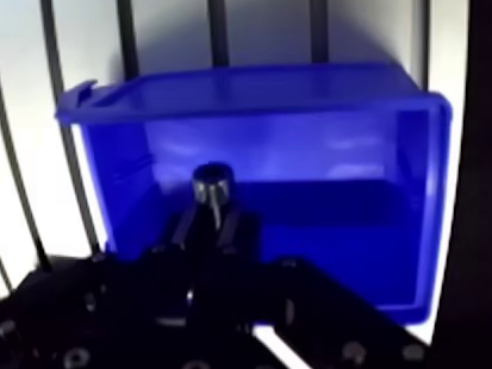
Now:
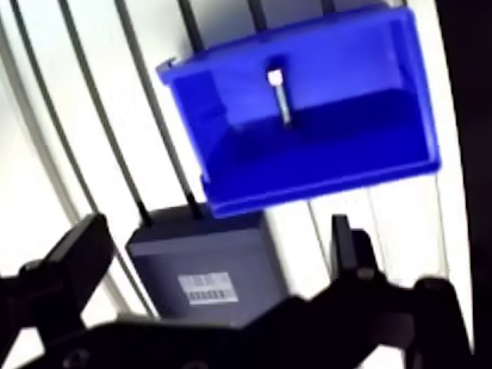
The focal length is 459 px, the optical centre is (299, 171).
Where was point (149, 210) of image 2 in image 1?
[48, 253]
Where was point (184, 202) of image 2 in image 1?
[87, 253]
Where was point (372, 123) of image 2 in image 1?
[345, 221]
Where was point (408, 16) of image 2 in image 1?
[440, 108]
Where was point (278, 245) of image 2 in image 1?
hidden
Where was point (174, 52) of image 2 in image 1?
[100, 72]
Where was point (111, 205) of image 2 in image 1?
[7, 238]
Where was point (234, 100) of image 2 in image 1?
[166, 151]
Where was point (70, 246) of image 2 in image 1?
moved
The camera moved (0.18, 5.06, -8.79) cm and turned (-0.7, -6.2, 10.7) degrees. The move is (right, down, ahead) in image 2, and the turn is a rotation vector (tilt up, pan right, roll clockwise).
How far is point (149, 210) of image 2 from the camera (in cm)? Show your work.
In image 1: (48, 253)
Lens distortion: too large to triangulate
Estimated depth ≈ 39.0 cm
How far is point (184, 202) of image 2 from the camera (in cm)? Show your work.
In image 1: (87, 253)
Lens distortion: too large to triangulate
Estimated depth ≈ 38.4 cm
